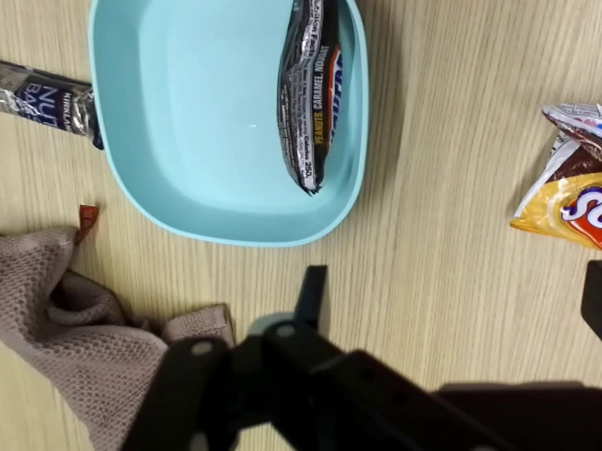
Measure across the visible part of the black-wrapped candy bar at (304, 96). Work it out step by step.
True size ≈ 3.7 cm
Endpoints: (277, 96), (339, 98)
Apparent size = √((339 − 277)² + (98 − 96)²) = 62 px
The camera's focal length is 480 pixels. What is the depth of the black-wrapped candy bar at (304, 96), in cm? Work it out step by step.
Distance from the camera = focal length × true size / apparent size = 480 × 3.7 / 62 = 28.6 cm
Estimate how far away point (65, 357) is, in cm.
37.5
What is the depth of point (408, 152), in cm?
31.5
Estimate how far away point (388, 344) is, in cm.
36.2
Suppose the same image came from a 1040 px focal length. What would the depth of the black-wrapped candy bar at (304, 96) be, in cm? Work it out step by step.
Distance from the camera = focal length × true size / apparent size = 1040 × 3.7 / 62 = 62.1 cm
